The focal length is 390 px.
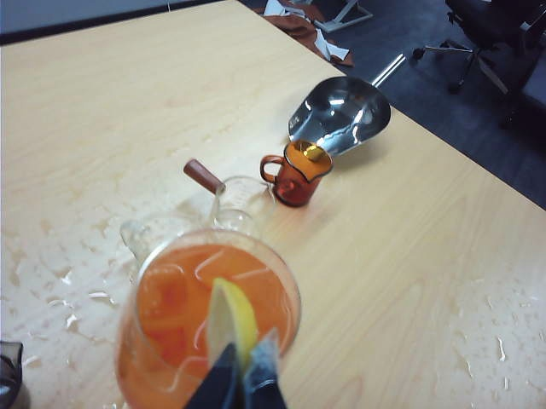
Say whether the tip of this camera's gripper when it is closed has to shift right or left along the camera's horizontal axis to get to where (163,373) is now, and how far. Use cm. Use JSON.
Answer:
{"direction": "left", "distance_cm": 3.2}

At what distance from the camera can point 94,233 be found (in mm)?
367

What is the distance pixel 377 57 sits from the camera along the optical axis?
2645 millimetres

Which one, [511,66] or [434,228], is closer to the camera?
[434,228]

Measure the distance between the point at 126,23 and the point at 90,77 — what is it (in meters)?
0.158

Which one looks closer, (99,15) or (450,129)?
(99,15)

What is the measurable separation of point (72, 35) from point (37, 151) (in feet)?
0.773

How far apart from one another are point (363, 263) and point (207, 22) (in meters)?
0.514

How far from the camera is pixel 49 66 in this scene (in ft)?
1.621

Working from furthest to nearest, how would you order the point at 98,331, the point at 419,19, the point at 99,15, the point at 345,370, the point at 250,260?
the point at 419,19 > the point at 99,15 > the point at 345,370 > the point at 98,331 > the point at 250,260

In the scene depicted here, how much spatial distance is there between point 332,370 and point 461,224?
30.3cm

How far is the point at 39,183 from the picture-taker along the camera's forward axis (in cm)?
38.3

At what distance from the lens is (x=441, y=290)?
45.3 cm

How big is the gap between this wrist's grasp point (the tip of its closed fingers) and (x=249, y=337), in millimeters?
6

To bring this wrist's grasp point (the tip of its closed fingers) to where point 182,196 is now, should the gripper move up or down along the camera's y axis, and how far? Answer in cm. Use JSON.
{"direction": "up", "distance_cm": 4.8}

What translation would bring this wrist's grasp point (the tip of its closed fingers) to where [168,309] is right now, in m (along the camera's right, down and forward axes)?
(-0.035, 0.003, 0.059)

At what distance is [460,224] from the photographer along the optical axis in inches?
21.26

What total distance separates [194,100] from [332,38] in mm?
2343

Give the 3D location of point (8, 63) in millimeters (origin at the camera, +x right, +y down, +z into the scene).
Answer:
(-334, -175, 477)

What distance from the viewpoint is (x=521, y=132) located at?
254.6 centimetres

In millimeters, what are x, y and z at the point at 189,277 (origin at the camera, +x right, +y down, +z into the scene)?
(-38, 30, 164)

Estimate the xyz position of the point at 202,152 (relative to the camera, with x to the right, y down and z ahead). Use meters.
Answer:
(-0.096, -0.065, 0.479)

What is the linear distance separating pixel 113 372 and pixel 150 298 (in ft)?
0.624

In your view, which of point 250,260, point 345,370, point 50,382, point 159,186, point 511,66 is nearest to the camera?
point 250,260

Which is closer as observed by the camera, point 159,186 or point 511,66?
point 159,186

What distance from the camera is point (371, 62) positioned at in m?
2.568

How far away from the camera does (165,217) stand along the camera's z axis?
402 mm
